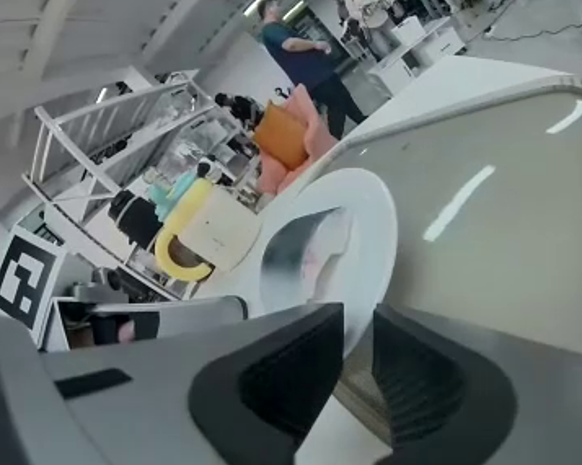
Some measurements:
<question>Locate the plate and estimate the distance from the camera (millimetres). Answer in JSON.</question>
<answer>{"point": [361, 221], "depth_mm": 142}</answer>
